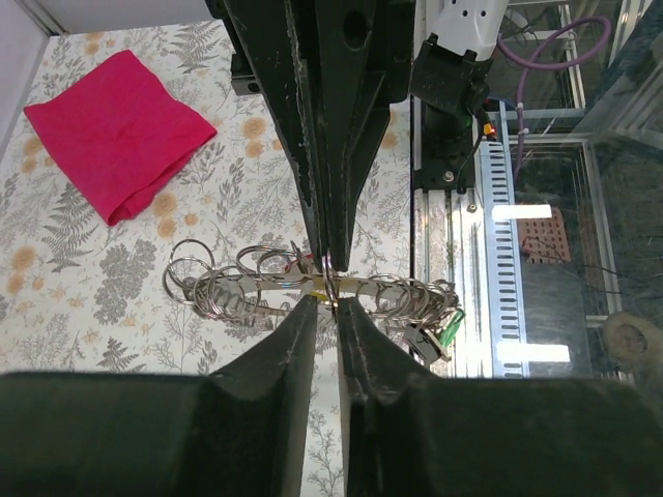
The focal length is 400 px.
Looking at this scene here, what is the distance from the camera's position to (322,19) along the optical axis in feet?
0.375

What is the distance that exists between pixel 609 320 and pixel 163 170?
0.629 meters

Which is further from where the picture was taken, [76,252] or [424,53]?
[76,252]

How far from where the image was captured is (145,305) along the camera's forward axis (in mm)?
557

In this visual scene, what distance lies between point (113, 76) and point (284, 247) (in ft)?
1.526

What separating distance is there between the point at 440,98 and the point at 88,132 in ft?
1.857

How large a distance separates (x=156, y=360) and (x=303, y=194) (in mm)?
475

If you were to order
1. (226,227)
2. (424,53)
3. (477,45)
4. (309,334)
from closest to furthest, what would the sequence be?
(309,334), (477,45), (424,53), (226,227)

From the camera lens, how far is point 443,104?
46.5cm

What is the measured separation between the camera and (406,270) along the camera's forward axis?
0.517 m

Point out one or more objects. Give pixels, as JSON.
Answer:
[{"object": "rings", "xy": [249, 280]}, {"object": "tag", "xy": [451, 328]}]

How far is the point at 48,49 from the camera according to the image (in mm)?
781

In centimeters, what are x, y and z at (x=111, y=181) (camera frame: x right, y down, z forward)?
(-34.2, -11.1, 61.4)

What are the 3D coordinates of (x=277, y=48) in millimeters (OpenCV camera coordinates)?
(-17, -62, 121)

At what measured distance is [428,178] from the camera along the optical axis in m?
0.547

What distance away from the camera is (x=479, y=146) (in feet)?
1.845

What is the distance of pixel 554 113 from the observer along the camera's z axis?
0.565 m

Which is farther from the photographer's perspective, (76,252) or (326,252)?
(76,252)
